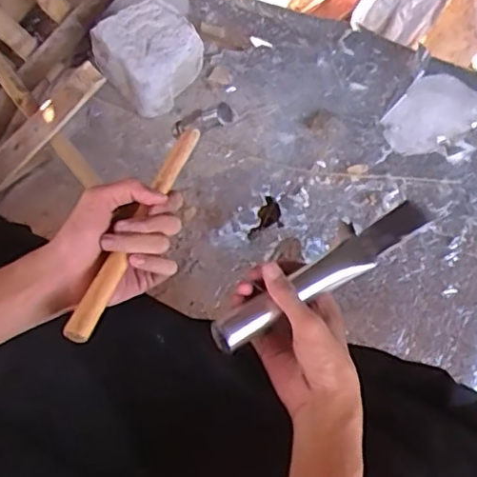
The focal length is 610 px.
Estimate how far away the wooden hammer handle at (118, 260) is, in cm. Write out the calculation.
Edge pixels: (199, 129), (72, 340)
Actual size ≈ 22.4 cm
Size in pixels = sqrt((199 - 72)^2 + (340 - 129)^2) = 246 px
Distance = focal length * actual size / size in pixels = 610 * 22.4 / 246 = 55.5 cm
